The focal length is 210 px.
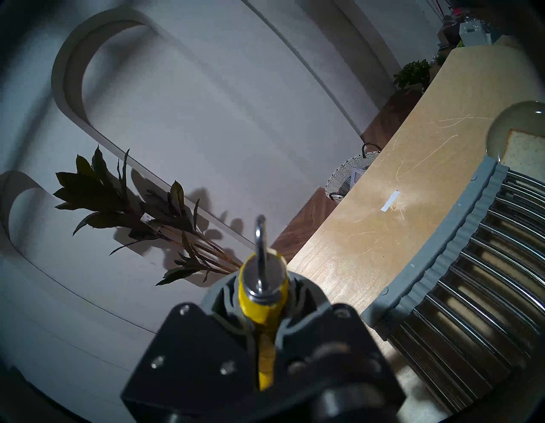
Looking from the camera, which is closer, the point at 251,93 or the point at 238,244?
the point at 251,93

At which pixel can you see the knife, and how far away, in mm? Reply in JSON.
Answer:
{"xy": [263, 283], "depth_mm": 80}

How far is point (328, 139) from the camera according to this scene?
160.8 cm

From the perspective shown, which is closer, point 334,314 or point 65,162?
point 334,314

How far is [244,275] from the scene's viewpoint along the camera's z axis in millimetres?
84

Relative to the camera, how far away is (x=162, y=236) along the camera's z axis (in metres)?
1.309

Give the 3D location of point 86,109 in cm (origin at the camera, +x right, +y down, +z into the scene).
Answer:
(-125.5, -69.3, 118.4)

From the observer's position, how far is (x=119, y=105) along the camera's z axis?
125.4cm

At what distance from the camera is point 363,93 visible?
5.827ft

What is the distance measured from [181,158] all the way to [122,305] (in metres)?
1.401

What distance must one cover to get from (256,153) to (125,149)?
0.967 m

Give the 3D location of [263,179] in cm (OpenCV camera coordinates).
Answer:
(-4.1, -25.9, 172.7)

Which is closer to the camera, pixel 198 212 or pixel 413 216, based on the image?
pixel 413 216

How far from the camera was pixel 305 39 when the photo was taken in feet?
4.908

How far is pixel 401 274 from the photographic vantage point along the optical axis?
0.584 feet

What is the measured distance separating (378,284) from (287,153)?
1553 mm

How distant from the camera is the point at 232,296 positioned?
9.2 cm

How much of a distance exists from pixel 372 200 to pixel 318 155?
1335 mm
